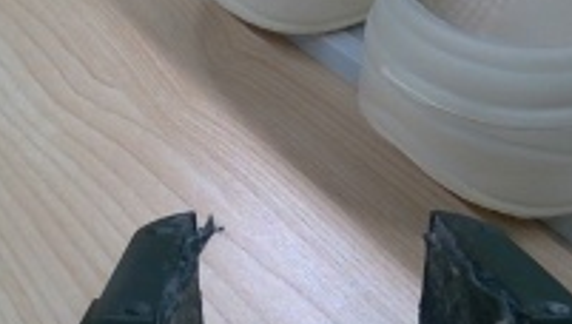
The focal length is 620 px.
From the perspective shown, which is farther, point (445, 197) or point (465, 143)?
point (445, 197)

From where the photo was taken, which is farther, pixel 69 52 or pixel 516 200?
pixel 69 52

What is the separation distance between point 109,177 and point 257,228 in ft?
0.193

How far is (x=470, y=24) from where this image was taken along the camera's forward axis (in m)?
0.185

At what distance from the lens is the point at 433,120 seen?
0.523ft

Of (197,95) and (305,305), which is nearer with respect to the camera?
(305,305)

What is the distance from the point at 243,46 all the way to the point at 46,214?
0.336 ft

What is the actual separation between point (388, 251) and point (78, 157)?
0.117 m

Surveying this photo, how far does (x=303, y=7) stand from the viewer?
22.2cm

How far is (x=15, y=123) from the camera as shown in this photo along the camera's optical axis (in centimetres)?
24.0

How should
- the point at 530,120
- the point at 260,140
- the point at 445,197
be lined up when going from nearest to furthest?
the point at 530,120
the point at 445,197
the point at 260,140

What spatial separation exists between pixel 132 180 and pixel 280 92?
0.212ft

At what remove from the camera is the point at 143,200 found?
21.0 cm

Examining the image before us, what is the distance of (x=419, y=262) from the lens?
7.31 inches

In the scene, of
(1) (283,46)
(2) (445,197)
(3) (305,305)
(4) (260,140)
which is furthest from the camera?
(1) (283,46)

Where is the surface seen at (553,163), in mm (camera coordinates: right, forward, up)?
(66, 156, -1)

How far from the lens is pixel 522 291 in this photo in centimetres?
7.7

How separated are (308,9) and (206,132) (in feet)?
0.184

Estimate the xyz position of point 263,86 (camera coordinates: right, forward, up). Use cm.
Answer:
(-0.9, 24.0, 2.8)

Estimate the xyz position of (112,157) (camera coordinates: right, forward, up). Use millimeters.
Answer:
(-63, 224, 1)

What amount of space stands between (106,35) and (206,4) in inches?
1.77

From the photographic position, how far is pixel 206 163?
218 millimetres

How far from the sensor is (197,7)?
0.276 meters
